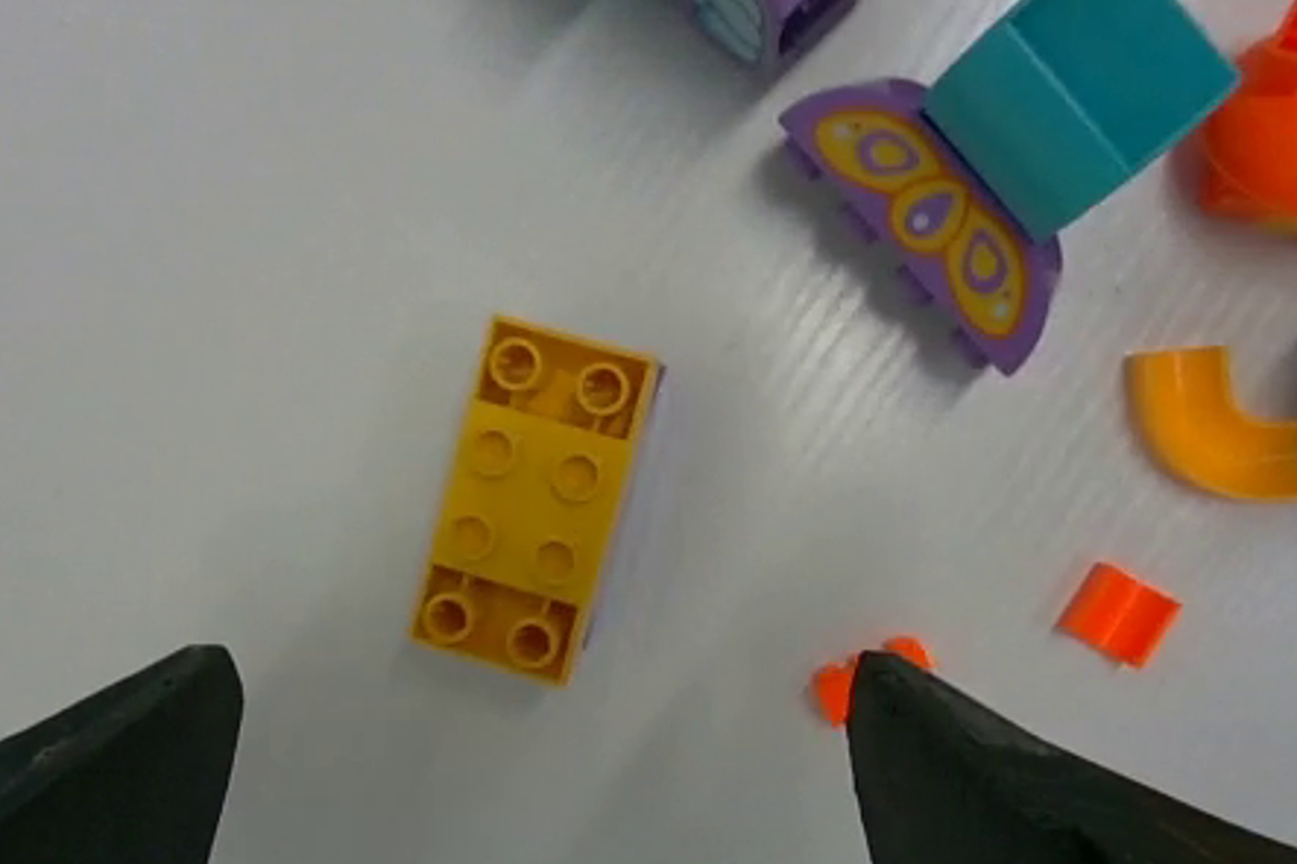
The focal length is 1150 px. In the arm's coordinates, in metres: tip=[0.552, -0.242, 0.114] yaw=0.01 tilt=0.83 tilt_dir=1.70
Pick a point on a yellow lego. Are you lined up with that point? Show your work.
Yellow lego: at (557, 417)
Going straight down, the gripper lands at: (598, 615)
Error right in the image ≈ -0.007 m
Error up in the image ≈ 0.036 m
Image right, in the arm's axes = (cos(yaw), sin(yaw)) = (cos(0.01), sin(0.01)) = (1.000, 0.010)
Image up, in the arm's axes = (-sin(yaw), cos(yaw)) = (-0.010, 1.000)
Move = error right × image right + error up × image up = -0.007 × (1.000, 0.010) + 0.036 × (-0.010, 1.000) = (-0.007, 0.036) m
New position = tip + move = (0.552, -0.242) + (-0.007, 0.036) = (0.545, -0.206) m
Distance to move = √((-0.007)² + 0.036²) = 0.037 m
Lined up (within 0.02 m)? 0.037 ≥ 0.02, so no
